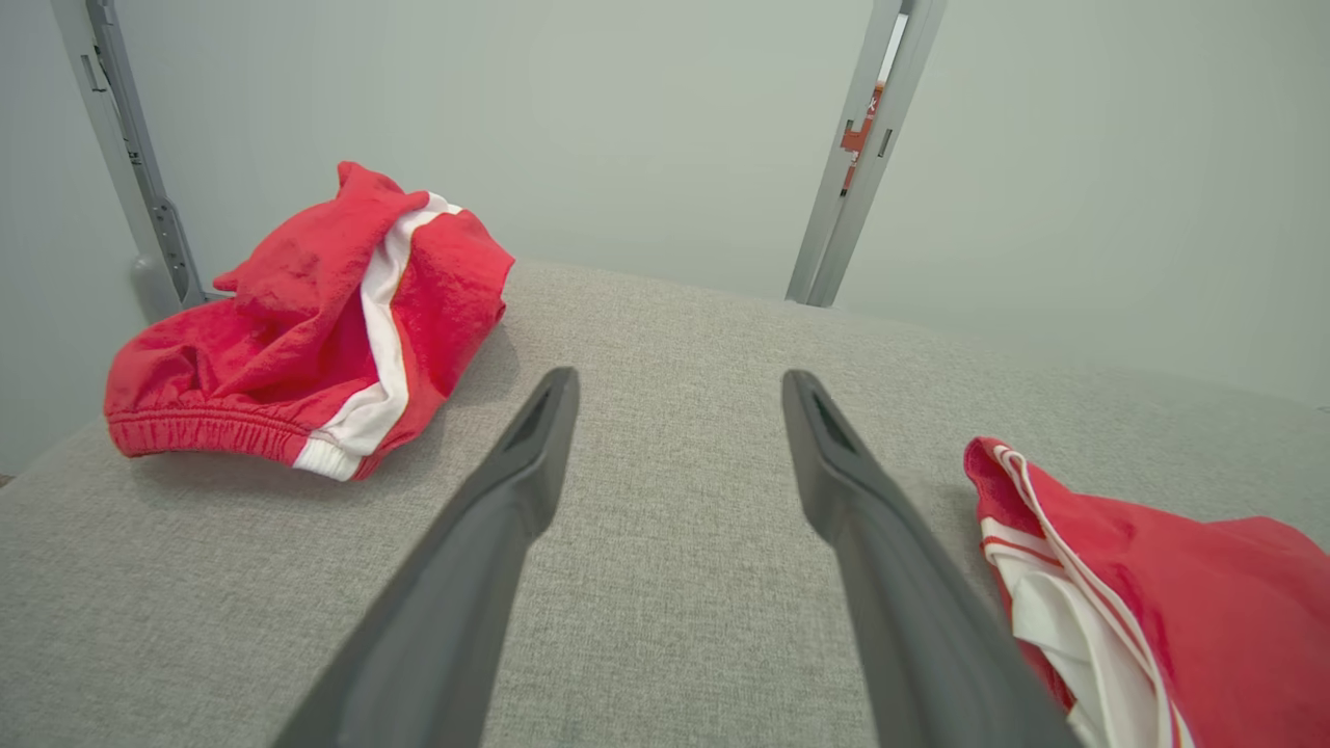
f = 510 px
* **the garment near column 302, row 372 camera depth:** 0.215 m
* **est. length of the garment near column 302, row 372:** 0.160 m
